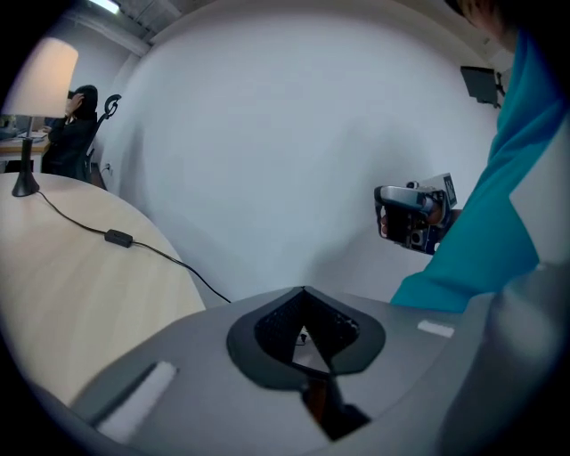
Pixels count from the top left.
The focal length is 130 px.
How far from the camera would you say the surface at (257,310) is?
About 70mm from the camera.
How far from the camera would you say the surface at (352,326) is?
About 55mm from the camera.
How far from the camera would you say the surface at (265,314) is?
About 66mm from the camera.
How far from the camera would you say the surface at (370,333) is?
About 45mm from the camera.
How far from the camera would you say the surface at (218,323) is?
About 56mm from the camera.
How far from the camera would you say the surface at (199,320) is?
About 56mm from the camera.
